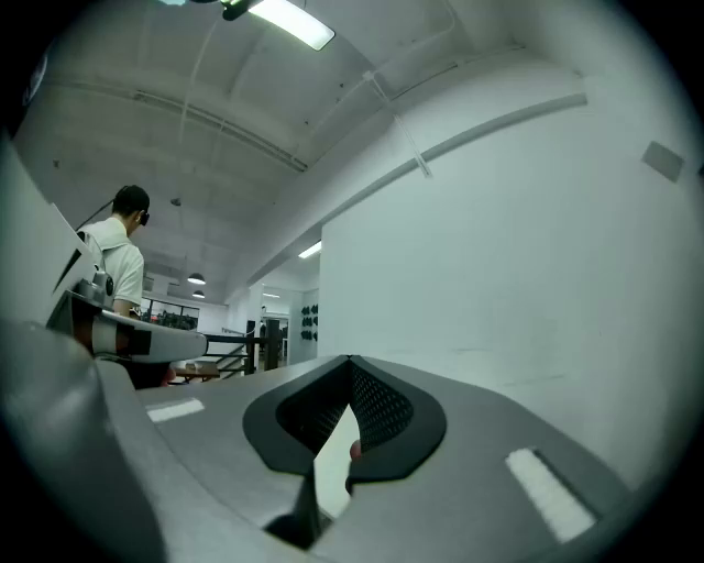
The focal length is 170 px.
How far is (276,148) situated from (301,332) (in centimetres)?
438.3

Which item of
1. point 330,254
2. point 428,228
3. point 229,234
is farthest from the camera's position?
point 229,234

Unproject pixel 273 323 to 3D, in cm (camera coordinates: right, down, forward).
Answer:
(-107.4, 67.0, 209.2)

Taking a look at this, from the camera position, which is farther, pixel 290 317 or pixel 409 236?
pixel 290 317

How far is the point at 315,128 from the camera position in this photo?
1.61 m

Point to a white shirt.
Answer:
[116,258]

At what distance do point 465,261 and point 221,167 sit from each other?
342.4 centimetres

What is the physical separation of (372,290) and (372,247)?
27.5 cm

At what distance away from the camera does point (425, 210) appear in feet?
2.72

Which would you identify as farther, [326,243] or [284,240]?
[284,240]

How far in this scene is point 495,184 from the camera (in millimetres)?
578

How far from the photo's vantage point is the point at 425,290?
2.445 ft

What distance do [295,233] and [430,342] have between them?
1739 millimetres

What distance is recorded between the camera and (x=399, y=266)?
87.1cm

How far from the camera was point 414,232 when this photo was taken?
85.2 cm

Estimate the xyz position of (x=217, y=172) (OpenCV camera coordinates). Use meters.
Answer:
(-2.276, -1.738, 2.070)

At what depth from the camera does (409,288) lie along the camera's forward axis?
2.638ft

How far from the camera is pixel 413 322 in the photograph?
752 mm
